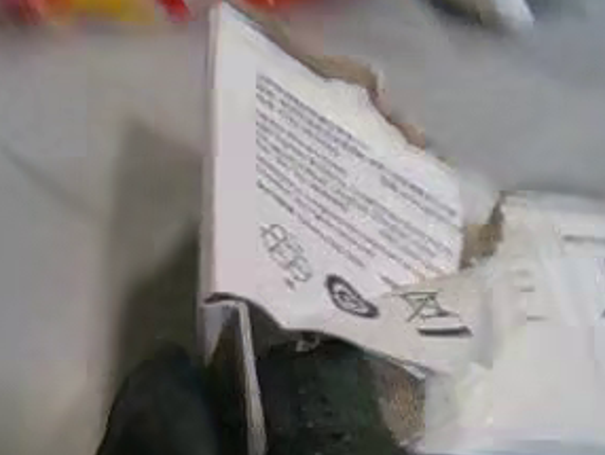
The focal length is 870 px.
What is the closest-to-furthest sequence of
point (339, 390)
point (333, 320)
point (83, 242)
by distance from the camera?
point (339, 390), point (333, 320), point (83, 242)

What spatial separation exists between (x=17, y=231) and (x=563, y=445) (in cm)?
8.9

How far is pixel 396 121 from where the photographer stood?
0.154 metres

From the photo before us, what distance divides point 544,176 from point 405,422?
10.3 centimetres

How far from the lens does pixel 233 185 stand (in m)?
0.119

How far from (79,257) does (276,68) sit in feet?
0.145

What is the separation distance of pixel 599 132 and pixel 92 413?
5.95 inches

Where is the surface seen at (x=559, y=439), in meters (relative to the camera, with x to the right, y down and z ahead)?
(0.033, 0.028, 0.117)

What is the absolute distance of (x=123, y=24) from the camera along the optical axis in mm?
199

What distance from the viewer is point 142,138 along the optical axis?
168 millimetres

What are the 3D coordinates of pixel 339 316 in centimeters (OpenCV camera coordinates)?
(0.4, 1.1, 11.0)

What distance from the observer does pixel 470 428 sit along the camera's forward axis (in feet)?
0.375

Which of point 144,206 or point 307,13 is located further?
point 307,13

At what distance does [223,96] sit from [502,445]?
0.208 ft

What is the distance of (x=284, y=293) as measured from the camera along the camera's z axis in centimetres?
10.6

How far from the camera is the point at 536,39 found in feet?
0.810

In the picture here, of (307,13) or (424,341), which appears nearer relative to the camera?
(424,341)

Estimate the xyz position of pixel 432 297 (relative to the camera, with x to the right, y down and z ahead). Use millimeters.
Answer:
(18, 10, 127)

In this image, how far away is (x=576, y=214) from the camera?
153 mm

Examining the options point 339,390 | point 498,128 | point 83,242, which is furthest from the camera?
point 498,128

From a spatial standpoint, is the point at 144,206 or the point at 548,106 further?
the point at 548,106

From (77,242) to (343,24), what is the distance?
0.110 m

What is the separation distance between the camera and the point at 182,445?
70 millimetres
